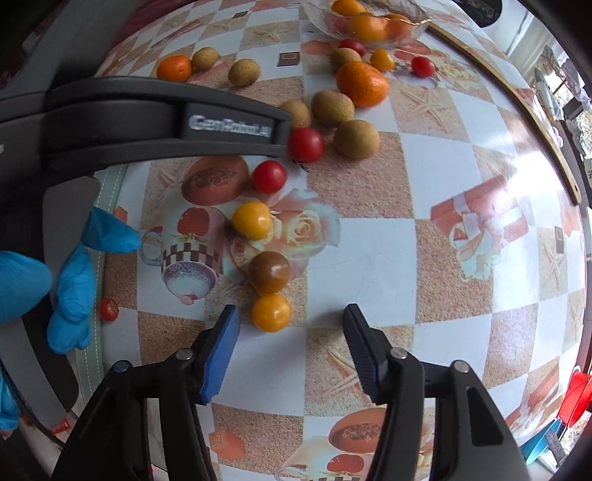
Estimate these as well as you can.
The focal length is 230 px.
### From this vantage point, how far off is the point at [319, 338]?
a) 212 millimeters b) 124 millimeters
b)

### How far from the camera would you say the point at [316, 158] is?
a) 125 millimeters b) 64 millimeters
a)

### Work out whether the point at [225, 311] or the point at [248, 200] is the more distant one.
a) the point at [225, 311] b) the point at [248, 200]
b)

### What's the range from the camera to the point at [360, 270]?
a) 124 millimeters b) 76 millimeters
a)

